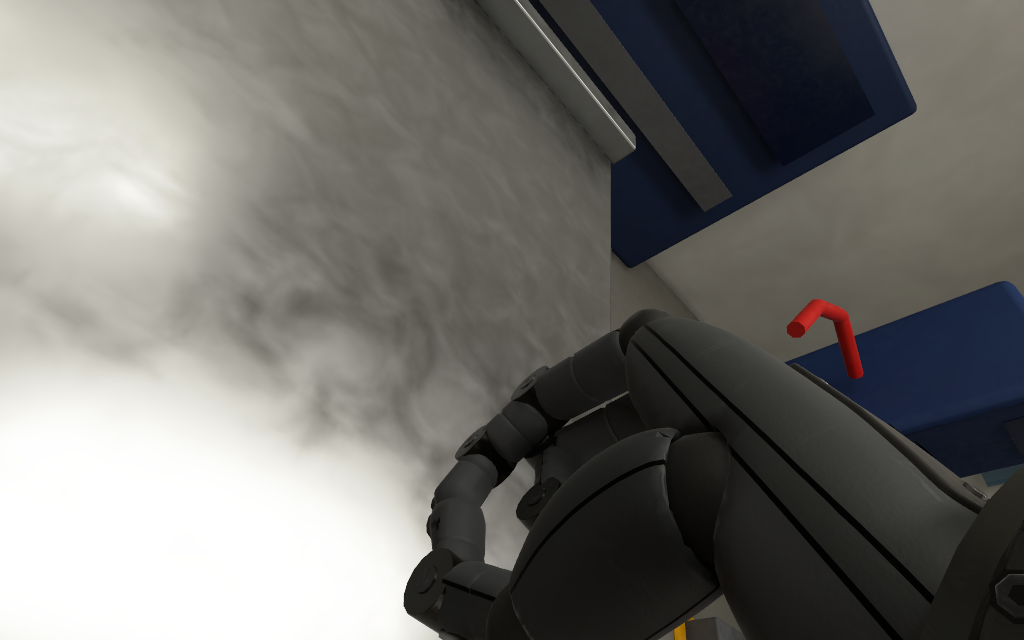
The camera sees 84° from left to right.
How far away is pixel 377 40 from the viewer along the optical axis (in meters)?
0.59

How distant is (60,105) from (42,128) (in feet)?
0.07

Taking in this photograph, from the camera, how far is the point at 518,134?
75.9 centimetres

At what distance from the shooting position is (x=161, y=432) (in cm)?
28.5

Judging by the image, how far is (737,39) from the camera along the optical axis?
7.523 ft

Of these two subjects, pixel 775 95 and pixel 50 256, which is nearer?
pixel 50 256

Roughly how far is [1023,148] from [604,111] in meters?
3.04

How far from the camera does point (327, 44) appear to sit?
52.6 cm

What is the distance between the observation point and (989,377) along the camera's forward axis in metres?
2.01

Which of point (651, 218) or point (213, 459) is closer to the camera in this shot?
point (213, 459)

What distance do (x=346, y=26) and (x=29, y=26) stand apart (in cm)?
29.1

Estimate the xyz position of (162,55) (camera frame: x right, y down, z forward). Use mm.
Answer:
(-234, -177, 382)

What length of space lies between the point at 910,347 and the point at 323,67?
249.8 cm

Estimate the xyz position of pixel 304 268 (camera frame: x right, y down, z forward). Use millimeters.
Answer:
(-144, -36, 396)

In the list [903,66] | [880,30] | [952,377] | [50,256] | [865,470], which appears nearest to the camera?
[865,470]

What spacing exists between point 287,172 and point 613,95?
92.31 inches

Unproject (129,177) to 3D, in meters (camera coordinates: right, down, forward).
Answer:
(-0.220, -0.082, 0.329)

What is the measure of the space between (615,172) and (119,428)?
9.122 ft

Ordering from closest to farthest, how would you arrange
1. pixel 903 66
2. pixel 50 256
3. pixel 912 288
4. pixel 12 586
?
pixel 12 586 → pixel 50 256 → pixel 903 66 → pixel 912 288

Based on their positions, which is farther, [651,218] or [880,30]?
[651,218]

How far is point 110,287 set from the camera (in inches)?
11.64

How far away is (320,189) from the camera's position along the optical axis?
1.443 ft

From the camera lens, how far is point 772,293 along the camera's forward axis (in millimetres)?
3630
